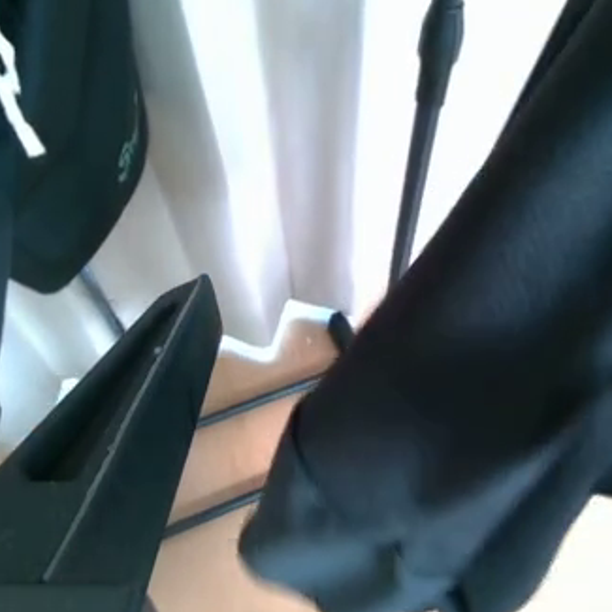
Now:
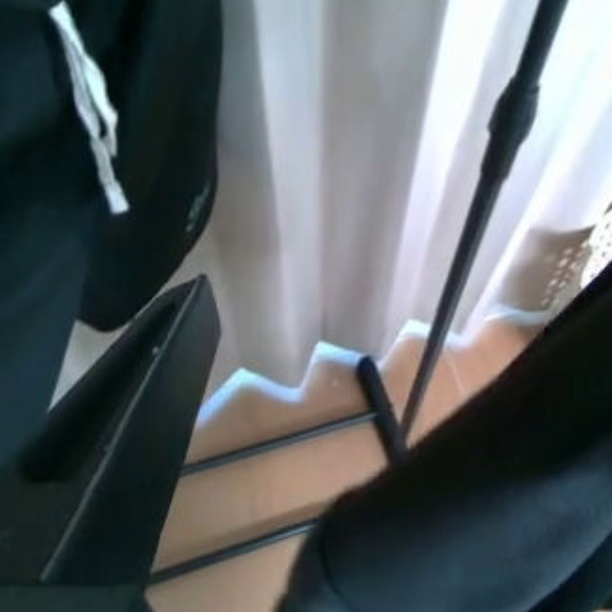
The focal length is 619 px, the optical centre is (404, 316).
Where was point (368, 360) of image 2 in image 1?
[339, 316]
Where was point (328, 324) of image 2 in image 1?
[295, 281]
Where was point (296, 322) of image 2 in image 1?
[259, 278]
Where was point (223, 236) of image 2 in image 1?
[167, 184]
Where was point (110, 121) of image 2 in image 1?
[6, 55]
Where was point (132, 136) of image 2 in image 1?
[34, 71]
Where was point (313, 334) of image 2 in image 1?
[280, 291]
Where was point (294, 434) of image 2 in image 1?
[269, 392]
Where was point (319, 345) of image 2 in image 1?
[288, 303]
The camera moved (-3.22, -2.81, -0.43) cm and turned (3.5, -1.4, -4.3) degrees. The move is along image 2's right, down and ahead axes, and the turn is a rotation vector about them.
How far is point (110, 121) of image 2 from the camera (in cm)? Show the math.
Same point in image 1: (6, 55)
Lens distortion: small
With the camera's turn undone = (6, 55) rotated by (-3.5, 1.4, 4.3) degrees = (55, 75)
Shift in x = 55 - 110 = -55 px
Pixels from centre = 55 - 404 = -349 px
Depth = (focal length × move right - pixels from centre × move ahead) / shift = (619 × (-3.22) - (-349) × (-0.43)) / (-55) = (-1993.18 - 150.07) / (-55) = -2143.25 / (-55) = 39.0 cm
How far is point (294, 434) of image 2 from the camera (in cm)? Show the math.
Same point in image 1: (269, 392)
Lens distortion: small
With the camera's turn undone = (269, 392) rotated by (-3.5, 1.4, 4.3) degrees = (277, 420)
Shift in x = 277 - 294 = -17 px
Pixels from centre = 277 - 404 = -127 px
Depth = (focal length × move right - pixels from centre × move ahead) / shift = (619 × (-3.22) - (-127) × (-0.43)) / (-17) = (-1993.18 - 54.61) / (-17) = -2047.79 / (-17) = 120.5 cm
